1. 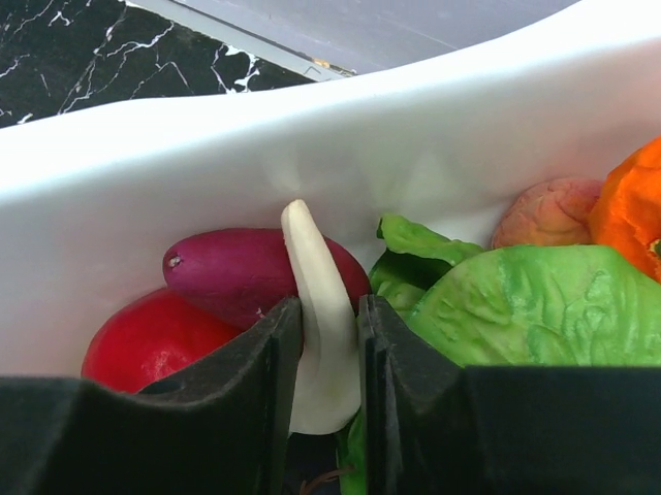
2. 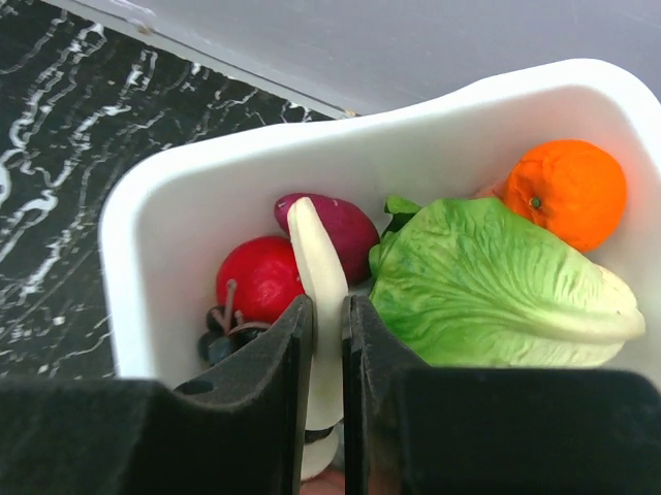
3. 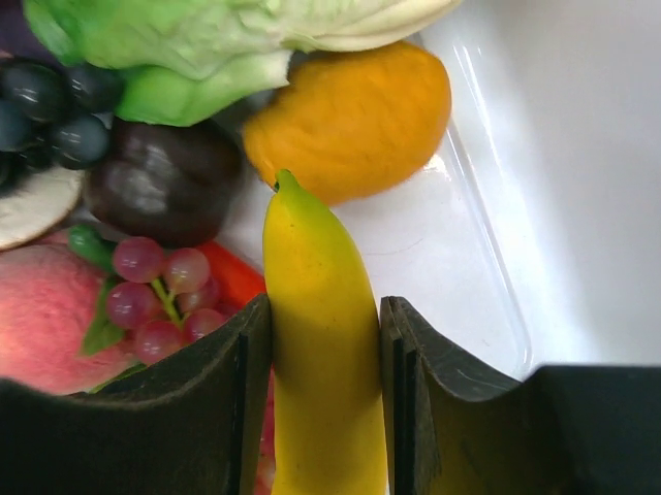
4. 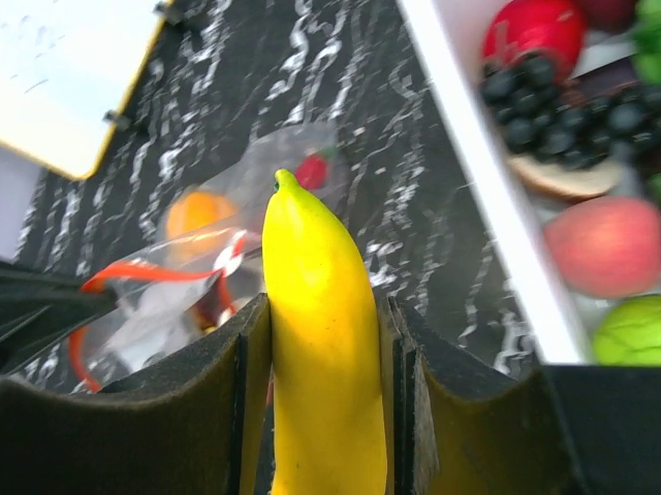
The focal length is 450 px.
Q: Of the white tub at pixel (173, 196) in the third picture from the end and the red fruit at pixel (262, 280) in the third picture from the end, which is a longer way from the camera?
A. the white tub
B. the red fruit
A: B
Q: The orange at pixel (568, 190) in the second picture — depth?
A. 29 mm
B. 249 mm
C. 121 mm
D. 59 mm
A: B
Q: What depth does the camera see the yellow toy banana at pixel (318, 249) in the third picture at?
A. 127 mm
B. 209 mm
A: A
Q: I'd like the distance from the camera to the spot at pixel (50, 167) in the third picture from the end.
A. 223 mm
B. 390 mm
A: B
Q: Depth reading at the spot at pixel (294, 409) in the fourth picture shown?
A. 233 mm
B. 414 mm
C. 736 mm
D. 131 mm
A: D
